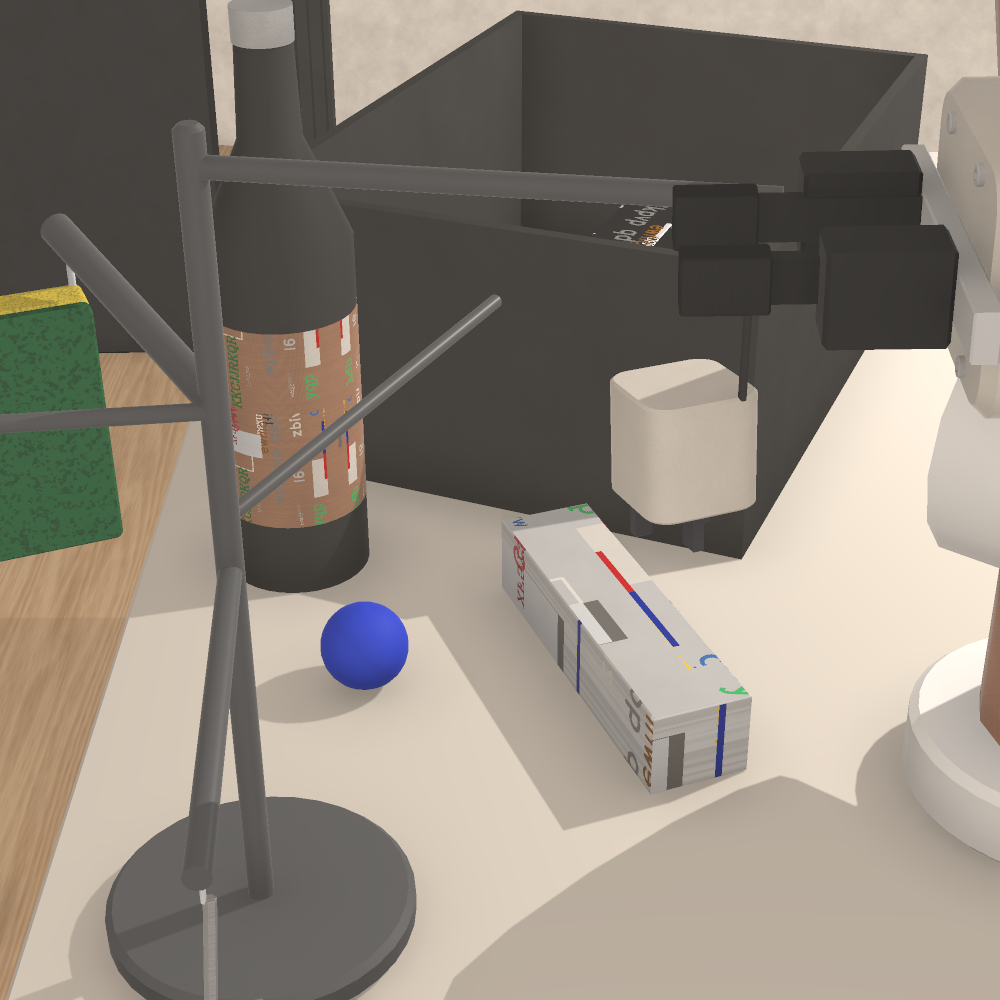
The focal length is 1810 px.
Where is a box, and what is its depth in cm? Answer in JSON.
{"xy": [626, 649], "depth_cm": 83.5}
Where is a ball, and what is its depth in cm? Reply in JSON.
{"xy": [364, 645], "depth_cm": 85.4}
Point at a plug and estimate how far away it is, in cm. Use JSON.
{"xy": [682, 445], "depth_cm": 57.4}
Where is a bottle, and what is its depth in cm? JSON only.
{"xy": [288, 328], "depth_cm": 88.0}
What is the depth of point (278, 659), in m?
0.903
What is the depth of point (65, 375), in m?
0.675
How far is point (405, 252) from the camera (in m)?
0.976
